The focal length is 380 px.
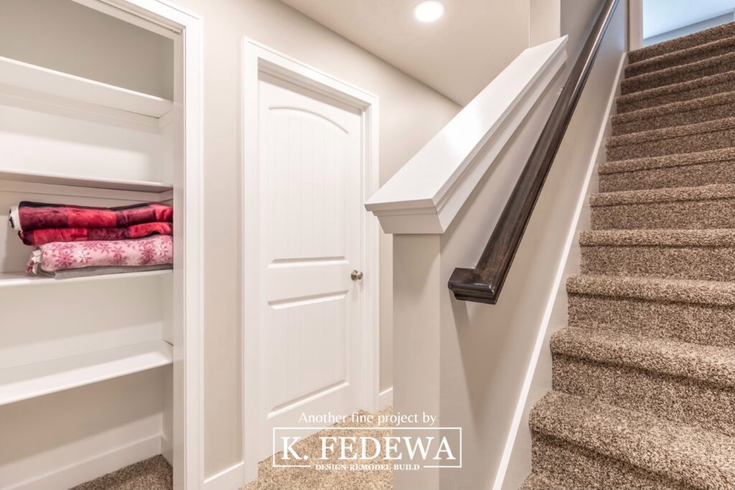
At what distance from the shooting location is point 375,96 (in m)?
2.39

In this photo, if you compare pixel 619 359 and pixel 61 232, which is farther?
pixel 61 232

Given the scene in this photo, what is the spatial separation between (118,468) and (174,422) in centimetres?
50

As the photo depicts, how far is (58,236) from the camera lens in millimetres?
1375

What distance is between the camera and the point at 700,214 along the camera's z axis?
4.59 feet

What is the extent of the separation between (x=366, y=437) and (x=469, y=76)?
2.46 m

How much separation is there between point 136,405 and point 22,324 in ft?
2.07

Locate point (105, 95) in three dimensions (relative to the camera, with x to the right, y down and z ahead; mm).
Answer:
(-1100, -626, 1582)

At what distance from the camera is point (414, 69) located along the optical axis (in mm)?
2588

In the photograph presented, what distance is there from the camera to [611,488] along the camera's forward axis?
3.12 feet

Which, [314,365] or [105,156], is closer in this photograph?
[105,156]

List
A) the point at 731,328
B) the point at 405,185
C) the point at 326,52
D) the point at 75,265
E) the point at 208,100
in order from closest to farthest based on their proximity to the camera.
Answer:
the point at 405,185 → the point at 731,328 → the point at 75,265 → the point at 208,100 → the point at 326,52

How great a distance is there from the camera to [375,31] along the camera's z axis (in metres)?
2.12

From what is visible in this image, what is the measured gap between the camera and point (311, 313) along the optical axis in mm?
2164

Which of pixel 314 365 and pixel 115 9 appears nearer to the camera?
pixel 115 9

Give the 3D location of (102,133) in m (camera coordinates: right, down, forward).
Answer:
(-1.22, -0.51, 1.74)

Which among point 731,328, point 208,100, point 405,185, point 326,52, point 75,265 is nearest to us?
point 405,185

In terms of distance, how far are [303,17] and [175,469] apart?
7.33ft

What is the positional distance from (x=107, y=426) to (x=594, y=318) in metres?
2.15

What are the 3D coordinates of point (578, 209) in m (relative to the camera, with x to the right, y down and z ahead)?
(0.87, -0.15, 1.56)

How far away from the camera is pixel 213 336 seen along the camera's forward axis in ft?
5.43

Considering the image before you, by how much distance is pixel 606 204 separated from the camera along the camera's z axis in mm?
1625

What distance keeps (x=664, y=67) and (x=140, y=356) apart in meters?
3.29
